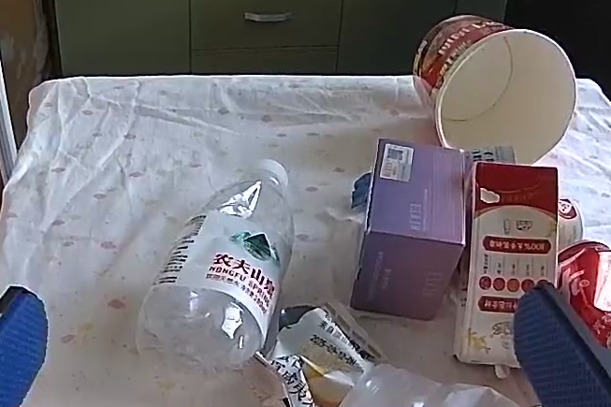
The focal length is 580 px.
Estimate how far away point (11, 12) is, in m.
1.184
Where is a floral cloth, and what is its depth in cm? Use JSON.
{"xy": [129, 167], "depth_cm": 46.7}
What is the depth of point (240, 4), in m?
1.660
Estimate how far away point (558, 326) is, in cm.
8.9
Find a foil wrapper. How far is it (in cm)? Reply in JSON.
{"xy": [312, 368], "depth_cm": 27.0}
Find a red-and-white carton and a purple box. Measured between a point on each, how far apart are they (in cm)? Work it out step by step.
Red-and-white carton: at (508, 260), depth ≈ 29.8 cm
Purple box: at (410, 227), depth ≈ 29.7 cm
Difference in the image plane ≈ 6.3 cm
Depth difference = 29.8 - 29.7 = 0.1 cm
Total distance = sqrt(difference in the image plane^2 + depth difference^2) = sqrt(6.3^2 + 0.1^2) = 6.3 cm
